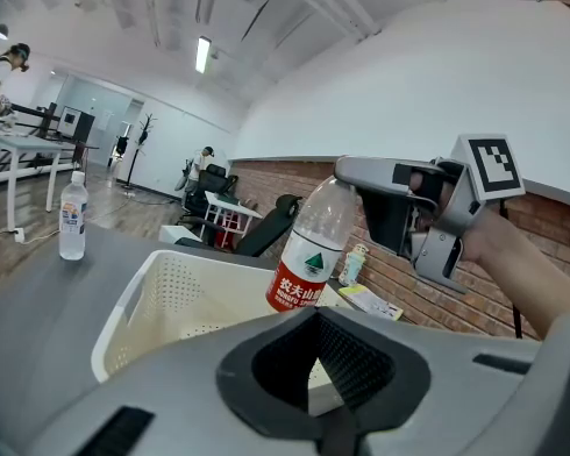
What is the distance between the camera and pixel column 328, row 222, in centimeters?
18.1 centimeters
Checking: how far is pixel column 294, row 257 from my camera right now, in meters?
0.193 meters
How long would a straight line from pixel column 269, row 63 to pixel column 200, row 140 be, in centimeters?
253.5 centimeters
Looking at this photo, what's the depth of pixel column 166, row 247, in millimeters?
578 millimeters
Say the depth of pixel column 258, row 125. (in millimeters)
2844 millimeters
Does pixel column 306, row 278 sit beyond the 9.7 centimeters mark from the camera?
yes
